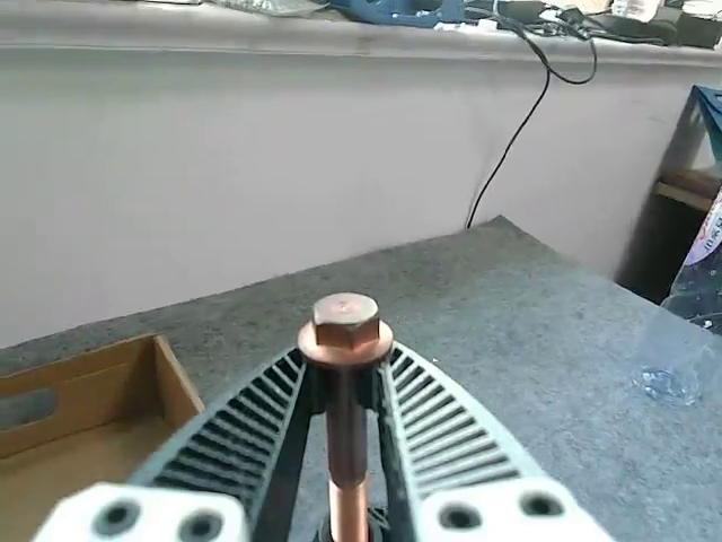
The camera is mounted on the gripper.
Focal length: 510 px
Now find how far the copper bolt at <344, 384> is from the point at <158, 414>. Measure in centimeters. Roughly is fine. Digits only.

29

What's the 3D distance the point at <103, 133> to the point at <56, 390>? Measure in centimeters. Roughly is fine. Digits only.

19

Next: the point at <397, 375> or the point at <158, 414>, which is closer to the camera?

point at <397, 375>

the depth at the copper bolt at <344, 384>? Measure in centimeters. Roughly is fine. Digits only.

11

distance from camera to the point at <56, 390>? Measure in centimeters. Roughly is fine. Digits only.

32

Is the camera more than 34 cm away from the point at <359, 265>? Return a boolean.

true

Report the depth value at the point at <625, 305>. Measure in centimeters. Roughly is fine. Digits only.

60

